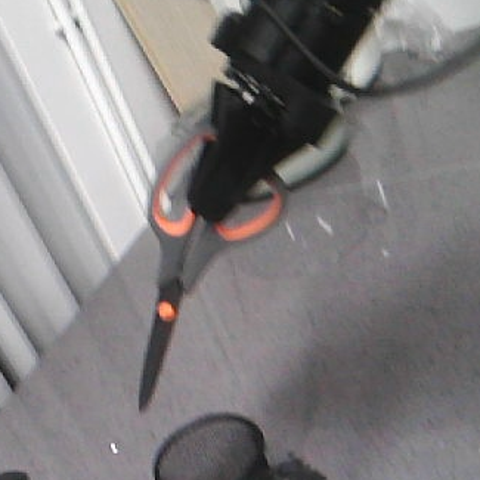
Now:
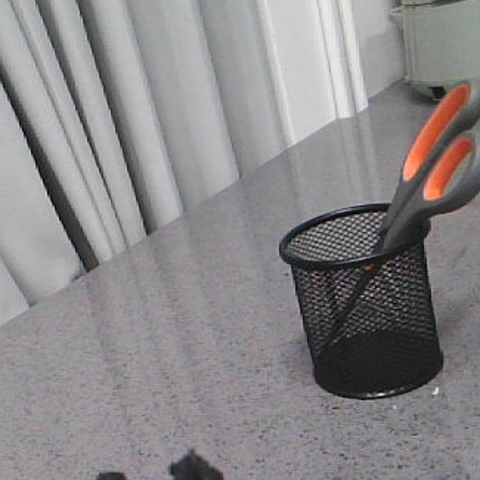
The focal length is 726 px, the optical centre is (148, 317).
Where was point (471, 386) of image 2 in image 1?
out of view
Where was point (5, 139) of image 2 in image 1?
out of view
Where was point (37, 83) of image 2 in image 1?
out of view
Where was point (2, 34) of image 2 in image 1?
out of view
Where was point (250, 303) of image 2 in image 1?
[128, 471]
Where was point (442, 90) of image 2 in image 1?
hidden
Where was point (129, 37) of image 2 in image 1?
out of view
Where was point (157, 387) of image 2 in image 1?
out of view
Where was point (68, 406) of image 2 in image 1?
out of view
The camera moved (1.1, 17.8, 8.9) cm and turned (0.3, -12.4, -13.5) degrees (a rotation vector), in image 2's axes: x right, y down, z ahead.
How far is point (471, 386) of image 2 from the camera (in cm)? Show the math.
In image 1: out of view, so can't triangulate
Estimated depth ≈ 43.7 cm
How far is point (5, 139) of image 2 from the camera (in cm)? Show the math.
In image 1: out of view, so can't triangulate
Estimated depth ≈ 75.0 cm
